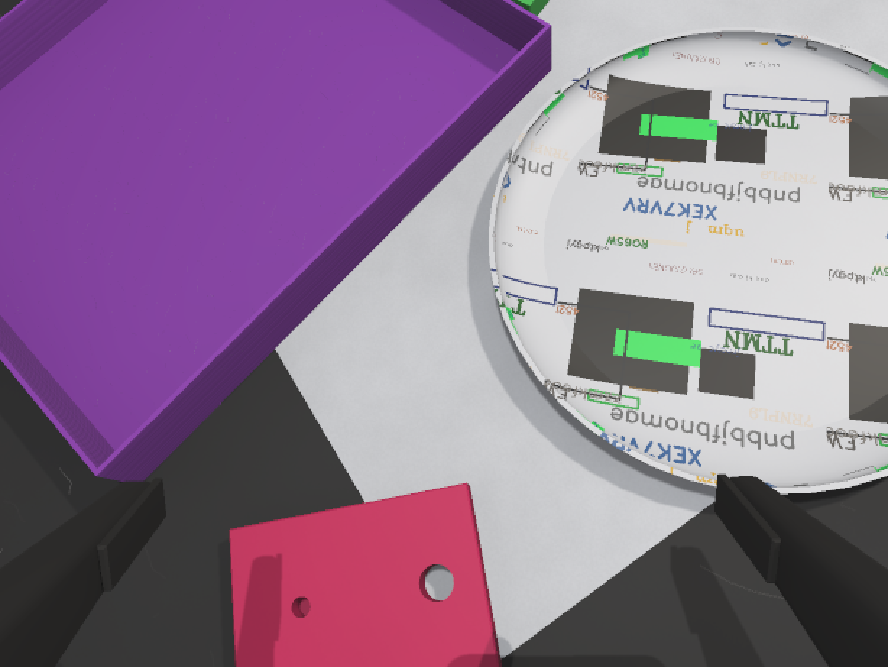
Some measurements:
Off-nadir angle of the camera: 20°
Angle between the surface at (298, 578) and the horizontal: 0°
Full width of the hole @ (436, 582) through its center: 1 centimeter
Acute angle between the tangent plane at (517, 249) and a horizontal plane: 20°
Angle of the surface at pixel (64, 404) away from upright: 0°
